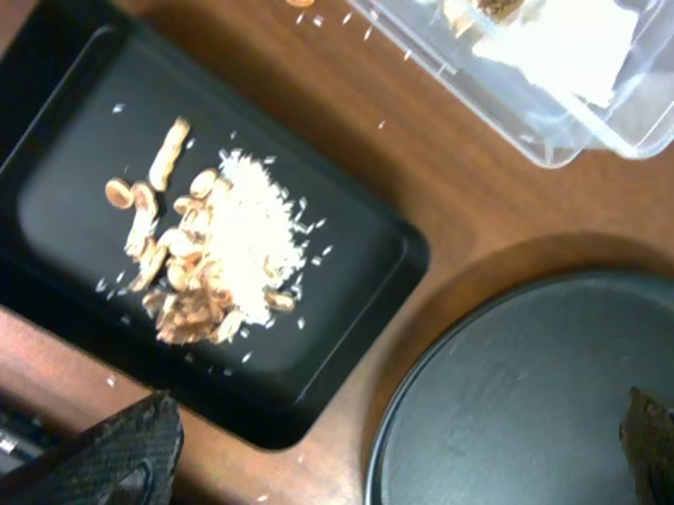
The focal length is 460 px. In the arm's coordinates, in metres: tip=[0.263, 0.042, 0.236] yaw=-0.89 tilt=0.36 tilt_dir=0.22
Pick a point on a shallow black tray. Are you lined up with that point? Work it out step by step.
Shallow black tray: at (47, 142)
Spot straight below the gripper: (349, 253)
Error right in the picture ≈ -0.196 m
Error up in the picture ≈ 0.075 m
Picture right, in the arm's axes = (cos(yaw), sin(yaw)) = (cos(-0.89), sin(-0.89)) = (0.629, -0.777)
Picture up, in the arm's axes = (-sin(yaw), cos(yaw)) = (0.777, 0.629)
Move = error right × picture right + error up × picture up = -0.196 × (0.629, -0.777) + 0.075 × (0.777, 0.629) = (-0.065, 0.199) m
Target = tip + move = (0.263, 0.042) + (-0.065, 0.199) = (0.198, 0.241) m
Distance to move = √((-0.065)² + 0.199²) = 0.209 m
Lined up (within 0.02 m)? 0.209 ≥ 0.02, so no
